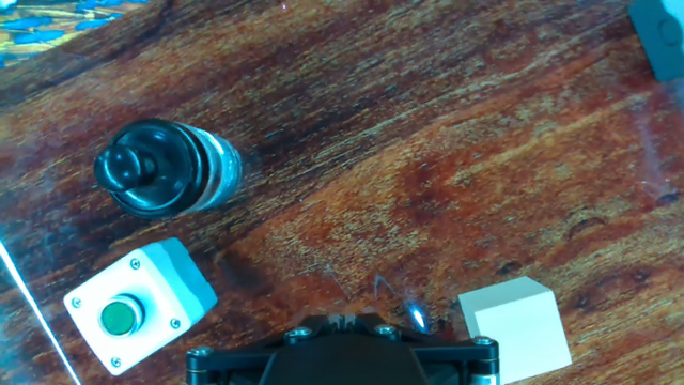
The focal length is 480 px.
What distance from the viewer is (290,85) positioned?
0.411m

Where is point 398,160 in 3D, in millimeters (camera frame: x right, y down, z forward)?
(44, -33, 414)

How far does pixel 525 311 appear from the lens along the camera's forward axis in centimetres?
36.1

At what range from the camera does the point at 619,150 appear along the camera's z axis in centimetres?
41.0

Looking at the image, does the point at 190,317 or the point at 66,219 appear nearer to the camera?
the point at 190,317

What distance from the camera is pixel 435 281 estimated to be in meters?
0.421

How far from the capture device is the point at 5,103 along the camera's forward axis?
41.4cm

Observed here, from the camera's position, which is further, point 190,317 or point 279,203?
point 279,203

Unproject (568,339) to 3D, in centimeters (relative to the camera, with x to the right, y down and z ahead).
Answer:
(19.3, 12.2, 42.1)

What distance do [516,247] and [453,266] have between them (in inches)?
2.22

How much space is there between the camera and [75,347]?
0.431m

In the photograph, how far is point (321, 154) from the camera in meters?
0.415

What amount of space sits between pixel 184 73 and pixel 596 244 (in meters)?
0.381

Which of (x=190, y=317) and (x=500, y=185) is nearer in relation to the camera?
(x=190, y=317)

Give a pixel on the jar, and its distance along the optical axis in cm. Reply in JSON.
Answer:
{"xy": [212, 170], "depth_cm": 33.3}

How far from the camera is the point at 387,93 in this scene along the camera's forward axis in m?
0.410

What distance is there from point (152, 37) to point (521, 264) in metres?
0.369

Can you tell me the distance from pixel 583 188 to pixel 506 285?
10.5cm
